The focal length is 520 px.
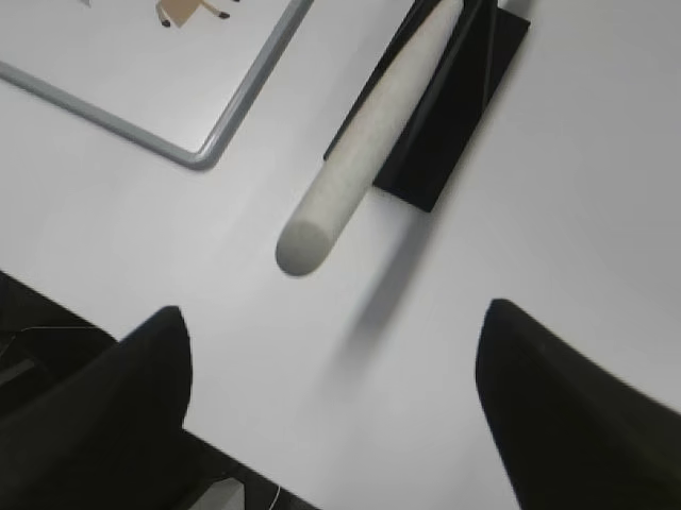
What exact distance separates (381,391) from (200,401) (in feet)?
0.369

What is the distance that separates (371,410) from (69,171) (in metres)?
0.258

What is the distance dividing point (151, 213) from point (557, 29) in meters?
0.320

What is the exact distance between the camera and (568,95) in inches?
14.83

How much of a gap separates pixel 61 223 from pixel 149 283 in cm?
7.4

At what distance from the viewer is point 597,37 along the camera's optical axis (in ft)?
1.272

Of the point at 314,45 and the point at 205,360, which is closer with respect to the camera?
the point at 205,360

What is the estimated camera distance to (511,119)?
0.372m

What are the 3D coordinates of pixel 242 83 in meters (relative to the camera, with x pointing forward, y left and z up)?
(0.374, 0.072, 0.109)

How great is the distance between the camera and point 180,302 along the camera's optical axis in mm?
340

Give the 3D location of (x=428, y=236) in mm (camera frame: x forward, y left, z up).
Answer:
(352, -58, -1)

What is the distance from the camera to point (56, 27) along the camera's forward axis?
384 mm

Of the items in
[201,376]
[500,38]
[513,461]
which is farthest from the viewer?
[500,38]

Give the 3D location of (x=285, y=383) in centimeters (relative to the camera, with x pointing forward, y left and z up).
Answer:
(32.9, 3.6, -9.3)

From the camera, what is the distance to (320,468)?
1.039ft

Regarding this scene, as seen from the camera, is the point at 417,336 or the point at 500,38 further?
the point at 500,38

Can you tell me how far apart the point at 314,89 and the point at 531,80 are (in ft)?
0.514

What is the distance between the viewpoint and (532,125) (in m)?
0.371

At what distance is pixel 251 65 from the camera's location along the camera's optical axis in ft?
1.237

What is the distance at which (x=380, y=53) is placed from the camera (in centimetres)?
38.4

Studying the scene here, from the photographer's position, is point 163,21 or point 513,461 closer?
point 513,461

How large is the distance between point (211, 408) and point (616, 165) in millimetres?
315

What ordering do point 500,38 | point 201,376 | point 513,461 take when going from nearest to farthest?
point 513,461, point 201,376, point 500,38
